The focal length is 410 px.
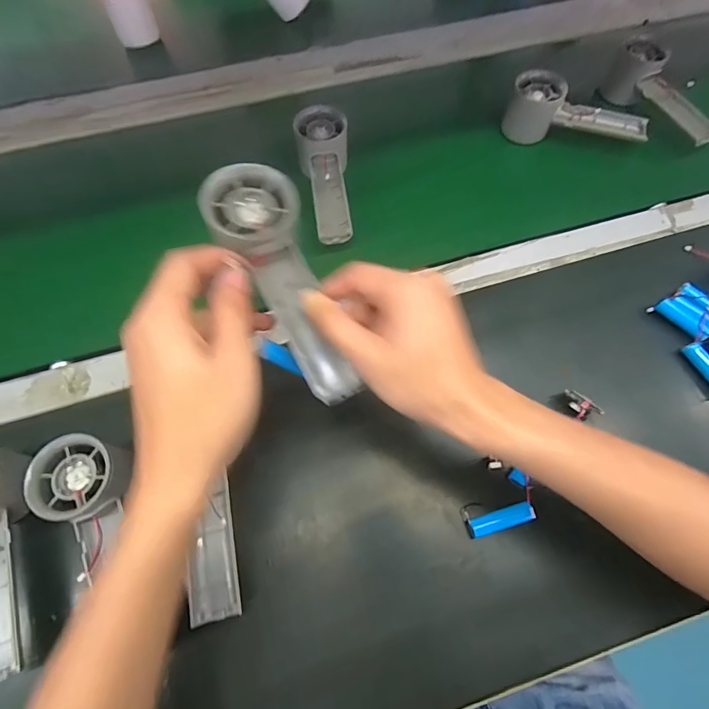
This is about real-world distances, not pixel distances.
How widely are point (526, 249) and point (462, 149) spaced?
248 mm

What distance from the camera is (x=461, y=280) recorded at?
410mm

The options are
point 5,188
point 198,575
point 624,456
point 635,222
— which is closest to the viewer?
point 624,456

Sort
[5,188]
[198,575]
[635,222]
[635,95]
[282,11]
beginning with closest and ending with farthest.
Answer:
[198,575]
[635,222]
[635,95]
[282,11]
[5,188]

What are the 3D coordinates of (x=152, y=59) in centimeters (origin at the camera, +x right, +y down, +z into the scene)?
(-28.6, -41.8, 57.8)

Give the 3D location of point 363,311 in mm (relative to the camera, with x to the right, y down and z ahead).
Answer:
(6, -28, 262)

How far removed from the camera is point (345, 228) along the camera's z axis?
40.8 cm

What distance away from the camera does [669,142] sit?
0.476 meters

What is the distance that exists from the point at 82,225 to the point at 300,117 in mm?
570

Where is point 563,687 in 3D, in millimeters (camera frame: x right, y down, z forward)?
(194, 309, 379)

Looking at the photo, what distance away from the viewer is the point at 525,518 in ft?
1.043

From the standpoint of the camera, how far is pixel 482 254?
0.436 m

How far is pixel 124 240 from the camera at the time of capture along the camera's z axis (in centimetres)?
83.6

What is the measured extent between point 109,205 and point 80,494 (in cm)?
70.4

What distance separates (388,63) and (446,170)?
0.526ft

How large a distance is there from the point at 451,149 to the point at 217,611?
0.619 meters

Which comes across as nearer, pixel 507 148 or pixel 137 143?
pixel 507 148

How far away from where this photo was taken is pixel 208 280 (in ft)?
0.787

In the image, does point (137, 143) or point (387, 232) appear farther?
point (137, 143)

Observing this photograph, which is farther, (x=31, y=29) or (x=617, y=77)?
(x=31, y=29)

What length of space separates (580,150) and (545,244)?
0.653ft

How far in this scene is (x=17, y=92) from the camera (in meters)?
0.724

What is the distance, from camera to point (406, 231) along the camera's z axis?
677 mm
